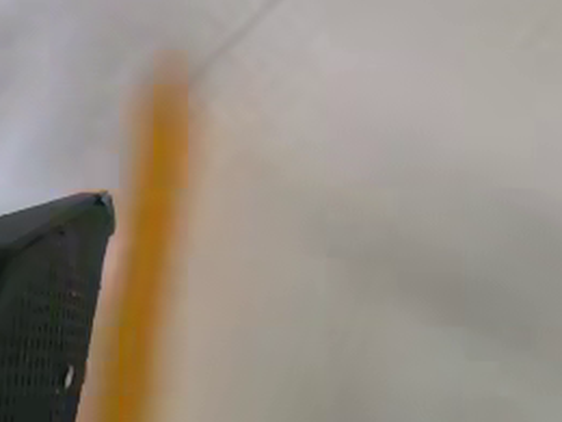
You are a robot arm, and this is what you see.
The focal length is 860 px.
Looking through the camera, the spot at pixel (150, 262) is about 10.2 inches away.
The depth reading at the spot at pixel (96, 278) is 4.0 inches.
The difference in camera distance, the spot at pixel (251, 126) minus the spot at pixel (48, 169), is 2.5 inches.
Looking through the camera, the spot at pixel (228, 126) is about 11.2 inches away.
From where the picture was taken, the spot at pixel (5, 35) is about 8.8 inches away.
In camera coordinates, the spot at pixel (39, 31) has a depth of 9.0 inches.
